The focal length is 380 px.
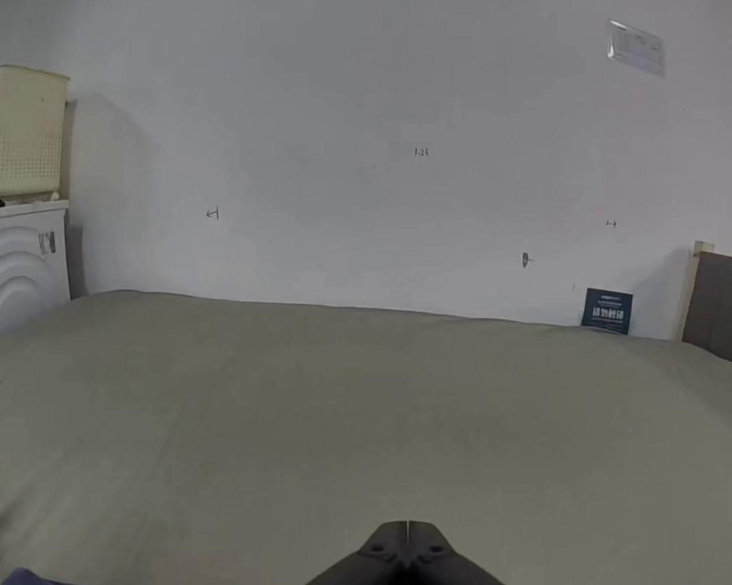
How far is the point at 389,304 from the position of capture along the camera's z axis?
45.56 inches

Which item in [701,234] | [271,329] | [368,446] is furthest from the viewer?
[701,234]

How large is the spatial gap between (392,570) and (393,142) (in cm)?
112.6

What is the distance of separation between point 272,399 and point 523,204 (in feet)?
2.967

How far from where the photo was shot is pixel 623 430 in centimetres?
43.0

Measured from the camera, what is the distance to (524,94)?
0.996m

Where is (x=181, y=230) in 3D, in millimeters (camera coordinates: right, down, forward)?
(-617, -224, 1201)

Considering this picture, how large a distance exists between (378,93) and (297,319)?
693 mm

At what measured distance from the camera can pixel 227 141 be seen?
113.0cm

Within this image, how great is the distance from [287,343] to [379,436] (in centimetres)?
37.1

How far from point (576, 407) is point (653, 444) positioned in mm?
138

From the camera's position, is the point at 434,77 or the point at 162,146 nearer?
the point at 434,77

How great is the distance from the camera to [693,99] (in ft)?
2.934

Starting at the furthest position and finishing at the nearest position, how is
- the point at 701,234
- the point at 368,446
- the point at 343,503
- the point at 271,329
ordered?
1. the point at 701,234
2. the point at 271,329
3. the point at 368,446
4. the point at 343,503

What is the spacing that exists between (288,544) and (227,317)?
749 millimetres

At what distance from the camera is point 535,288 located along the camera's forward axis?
109.3 cm

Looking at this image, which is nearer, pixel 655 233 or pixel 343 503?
pixel 343 503

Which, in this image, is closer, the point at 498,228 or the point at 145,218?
the point at 498,228

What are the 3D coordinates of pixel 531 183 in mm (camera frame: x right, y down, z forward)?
(477, -337, 1042)

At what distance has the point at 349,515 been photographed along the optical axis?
29.6cm

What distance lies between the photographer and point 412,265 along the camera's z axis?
112.8 centimetres

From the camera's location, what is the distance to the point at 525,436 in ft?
1.401

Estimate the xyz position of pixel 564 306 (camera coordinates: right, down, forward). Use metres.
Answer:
(0.615, 0.028, 1.088)
